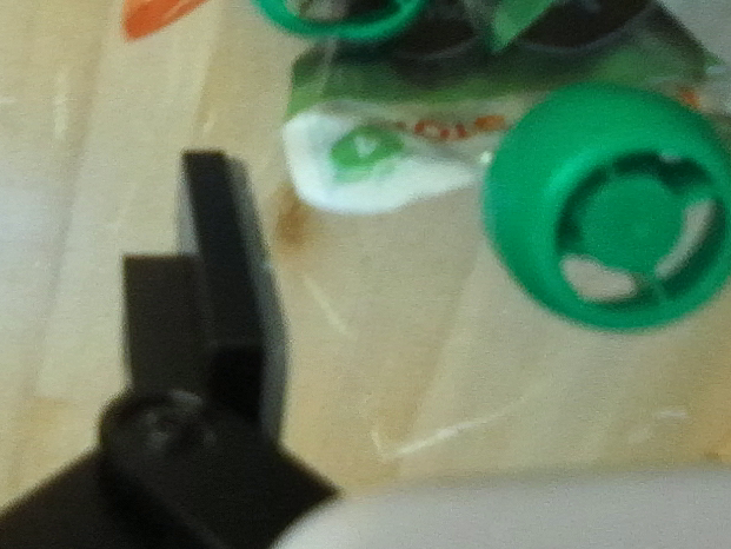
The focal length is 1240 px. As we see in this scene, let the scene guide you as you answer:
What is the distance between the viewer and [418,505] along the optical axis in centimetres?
9.7

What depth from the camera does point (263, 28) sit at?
0.317 metres

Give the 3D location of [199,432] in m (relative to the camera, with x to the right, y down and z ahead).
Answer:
(-0.015, 0.015, 0.115)

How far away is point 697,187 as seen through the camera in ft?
0.556

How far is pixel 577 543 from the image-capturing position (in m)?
0.093

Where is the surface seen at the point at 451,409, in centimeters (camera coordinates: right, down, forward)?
(2.3, 3.9, 38.5)

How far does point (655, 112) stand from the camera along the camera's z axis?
169mm

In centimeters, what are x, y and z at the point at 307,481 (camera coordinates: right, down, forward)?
(-0.5, 1.8, 11.0)

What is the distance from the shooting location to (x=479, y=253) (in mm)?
360

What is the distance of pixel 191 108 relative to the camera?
0.326 meters

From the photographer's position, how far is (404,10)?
167mm

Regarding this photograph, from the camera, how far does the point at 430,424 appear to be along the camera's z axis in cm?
38.7
